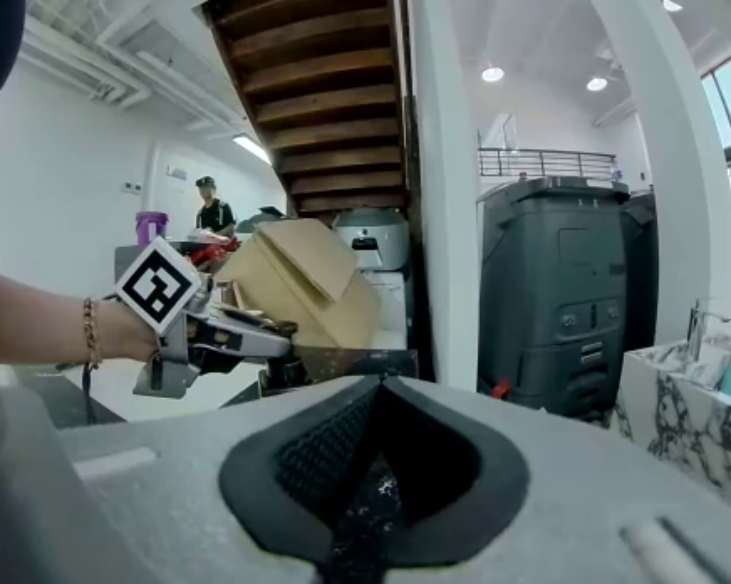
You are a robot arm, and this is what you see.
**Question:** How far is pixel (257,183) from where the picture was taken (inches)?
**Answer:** Estimated at 151.0 inches.

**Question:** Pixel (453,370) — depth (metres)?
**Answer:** It's about 0.782 metres away.

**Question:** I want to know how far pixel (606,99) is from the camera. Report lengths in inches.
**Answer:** 129.0 inches from the camera.

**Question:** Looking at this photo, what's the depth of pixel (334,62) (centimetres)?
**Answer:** That's 132.2 centimetres.

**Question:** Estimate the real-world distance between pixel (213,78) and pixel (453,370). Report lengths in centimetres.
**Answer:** About 295.3 centimetres.

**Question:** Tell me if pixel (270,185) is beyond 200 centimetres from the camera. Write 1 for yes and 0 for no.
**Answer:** 1

